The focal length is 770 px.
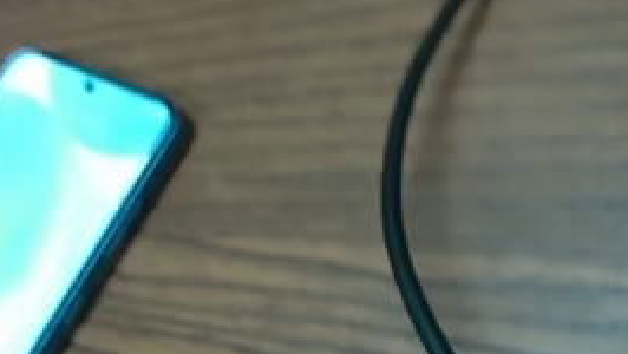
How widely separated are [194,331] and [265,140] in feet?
0.191

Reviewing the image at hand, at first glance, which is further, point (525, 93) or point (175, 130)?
point (175, 130)

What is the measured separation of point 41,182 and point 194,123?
4.8 centimetres

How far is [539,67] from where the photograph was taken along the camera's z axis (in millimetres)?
205

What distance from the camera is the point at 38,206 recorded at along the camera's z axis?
23.4cm

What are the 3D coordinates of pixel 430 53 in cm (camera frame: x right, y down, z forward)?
(3.1, -3.2, 20.0)

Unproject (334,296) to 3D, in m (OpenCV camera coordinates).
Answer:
(0.006, 0.031, 0.197)

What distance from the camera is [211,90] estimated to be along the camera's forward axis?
24.3cm

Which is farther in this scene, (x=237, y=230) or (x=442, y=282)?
(x=237, y=230)

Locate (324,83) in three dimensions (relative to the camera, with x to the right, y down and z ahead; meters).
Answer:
(0.004, -0.027, 0.228)

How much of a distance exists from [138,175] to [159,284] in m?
0.031

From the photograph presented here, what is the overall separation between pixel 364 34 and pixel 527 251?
8.5 centimetres

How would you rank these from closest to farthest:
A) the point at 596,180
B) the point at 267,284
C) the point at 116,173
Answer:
the point at 596,180 < the point at 267,284 < the point at 116,173

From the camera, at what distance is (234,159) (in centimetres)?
22.8

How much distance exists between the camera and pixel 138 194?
224 mm

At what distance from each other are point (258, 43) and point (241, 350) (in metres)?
0.097

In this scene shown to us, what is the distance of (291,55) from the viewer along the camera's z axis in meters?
0.238

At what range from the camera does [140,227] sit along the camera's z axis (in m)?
0.229

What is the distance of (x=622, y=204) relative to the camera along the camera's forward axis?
0.590ft

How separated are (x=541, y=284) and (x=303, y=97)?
9.1cm

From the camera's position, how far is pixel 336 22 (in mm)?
238

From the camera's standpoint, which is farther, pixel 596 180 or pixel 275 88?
pixel 275 88

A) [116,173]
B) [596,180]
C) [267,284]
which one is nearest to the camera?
[596,180]
